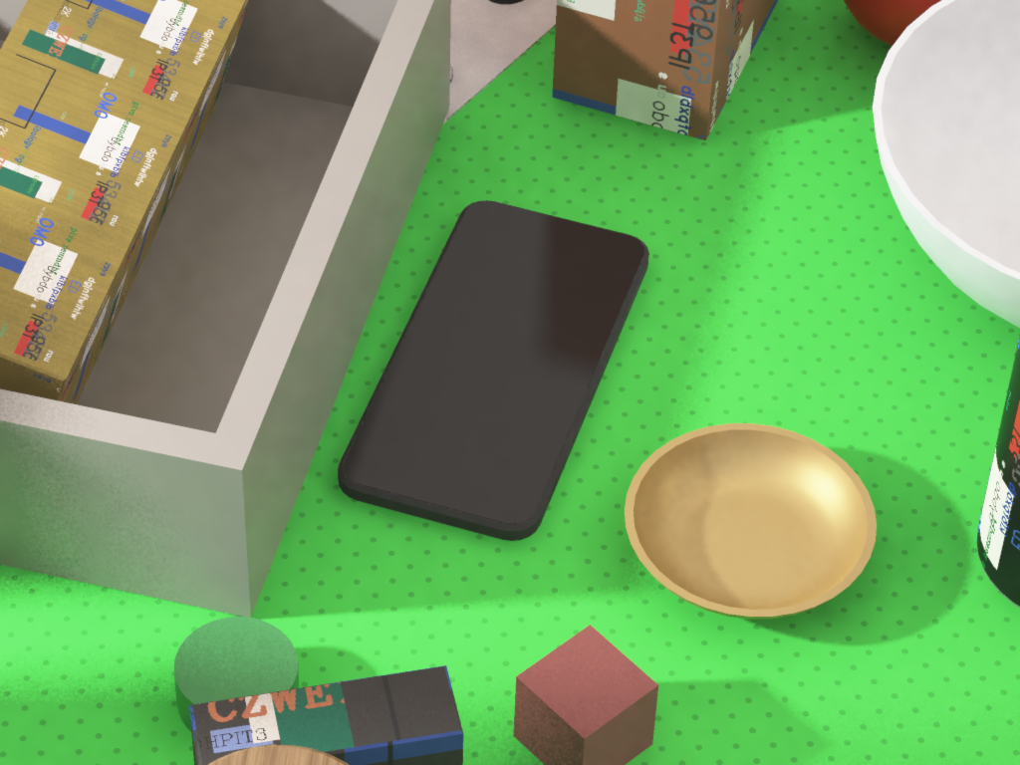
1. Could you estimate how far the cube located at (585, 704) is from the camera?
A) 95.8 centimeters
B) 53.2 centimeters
A
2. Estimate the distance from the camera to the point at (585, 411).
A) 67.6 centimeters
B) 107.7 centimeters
B
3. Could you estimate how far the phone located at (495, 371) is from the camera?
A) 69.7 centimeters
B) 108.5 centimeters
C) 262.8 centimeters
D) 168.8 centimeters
B
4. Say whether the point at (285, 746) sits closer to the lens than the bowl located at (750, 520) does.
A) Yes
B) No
A
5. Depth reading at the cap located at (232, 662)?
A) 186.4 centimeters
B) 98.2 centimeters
B
